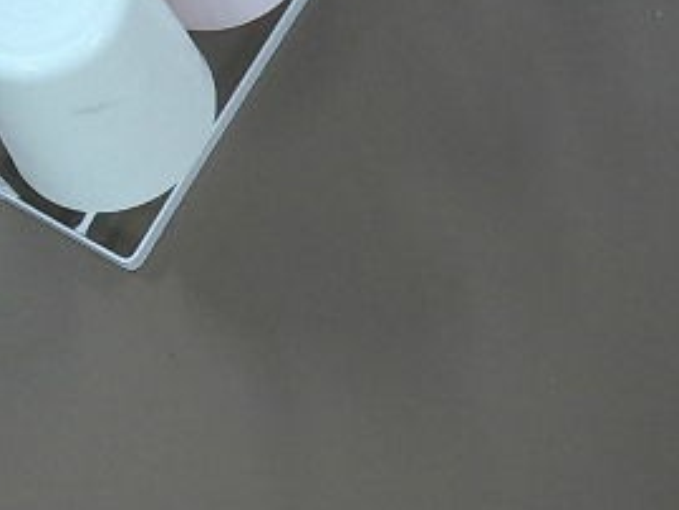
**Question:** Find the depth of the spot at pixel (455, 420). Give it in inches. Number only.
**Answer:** 18.6

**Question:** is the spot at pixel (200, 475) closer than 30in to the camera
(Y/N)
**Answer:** Y

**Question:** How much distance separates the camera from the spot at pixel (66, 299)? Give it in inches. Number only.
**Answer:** 19.1

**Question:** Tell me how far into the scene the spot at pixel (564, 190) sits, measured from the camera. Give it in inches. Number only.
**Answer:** 19.6

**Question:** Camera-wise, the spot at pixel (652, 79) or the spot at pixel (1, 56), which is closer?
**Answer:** spot at pixel (1, 56)

